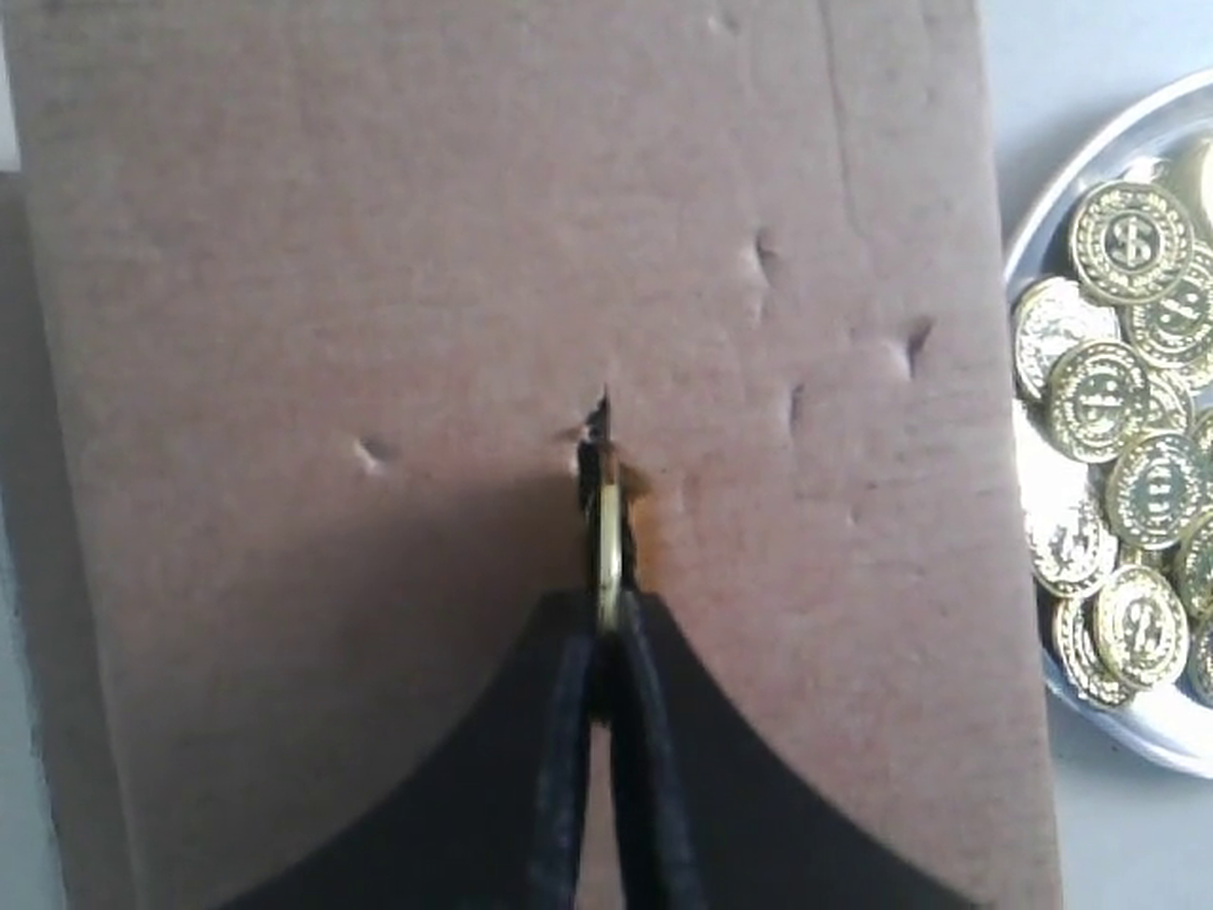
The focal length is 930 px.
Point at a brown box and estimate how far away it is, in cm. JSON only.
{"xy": [361, 241], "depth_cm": 12.2}
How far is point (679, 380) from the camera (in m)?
0.130
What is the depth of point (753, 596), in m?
0.134
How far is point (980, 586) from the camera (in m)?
0.141
